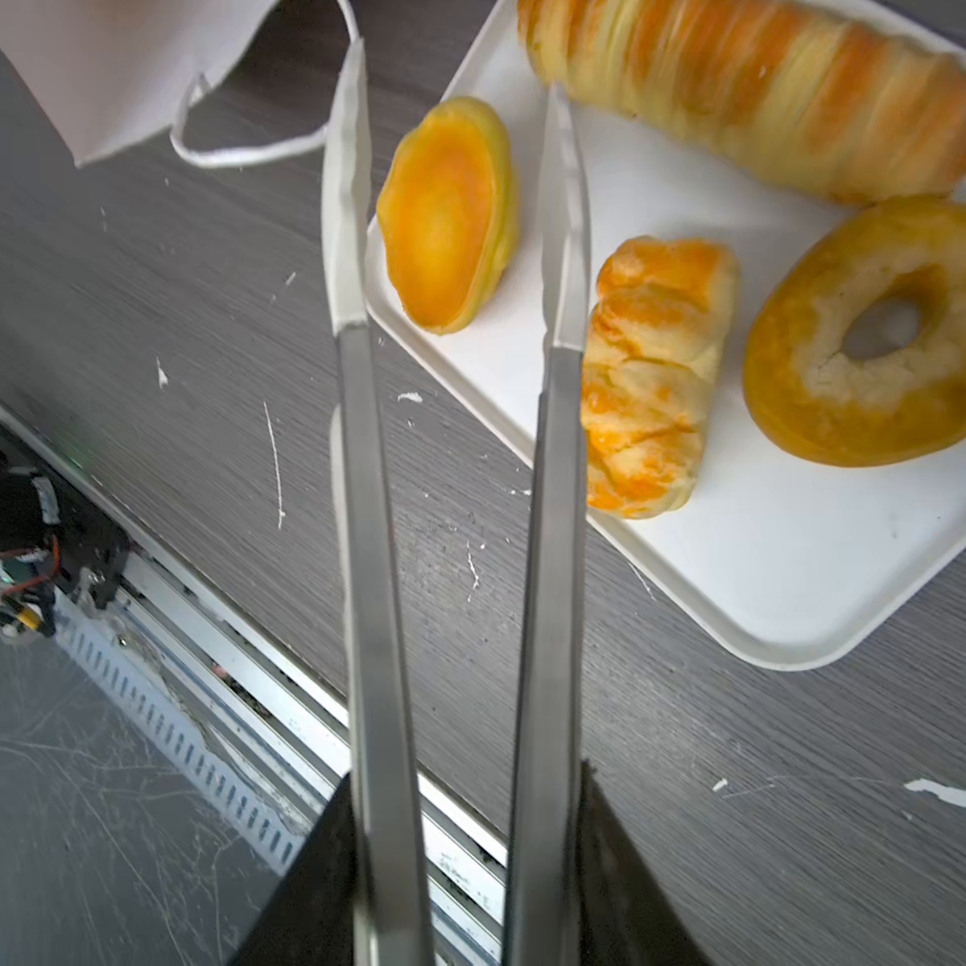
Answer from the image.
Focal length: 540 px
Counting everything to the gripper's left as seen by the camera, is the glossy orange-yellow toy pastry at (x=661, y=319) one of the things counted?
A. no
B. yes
A

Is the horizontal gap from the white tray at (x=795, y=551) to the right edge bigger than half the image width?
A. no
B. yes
A

